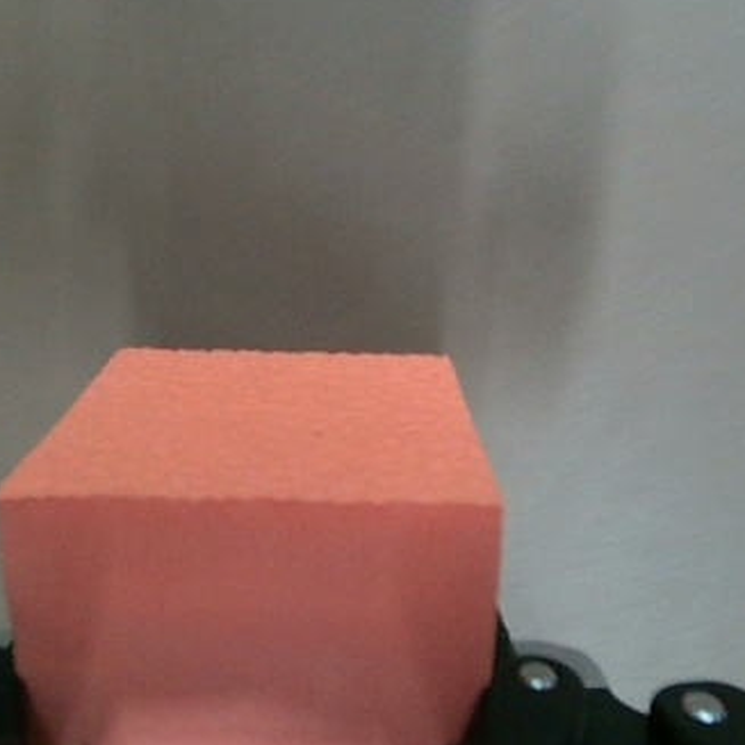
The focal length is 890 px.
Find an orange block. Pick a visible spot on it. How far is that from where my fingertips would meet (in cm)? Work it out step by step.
Where the fingertips would meet: pixel (279, 619), depth ≈ 16.4 cm
Orange block: pixel (249, 538), depth ≈ 10.5 cm
Ahead = object depth − fingertip depth = 10.5 − 16.4 = -5.9 cm
Right of the fingertips ≈ 0.0 cm
Down from the fingertips ≈ -3.2 cm
Total distance = √(ahead² + right² + down²) = √((-5.9)² + 0.0² + (-3.2)²) = 6.7 cm
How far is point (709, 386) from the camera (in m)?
0.189
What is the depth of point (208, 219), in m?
0.199
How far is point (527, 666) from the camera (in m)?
0.116
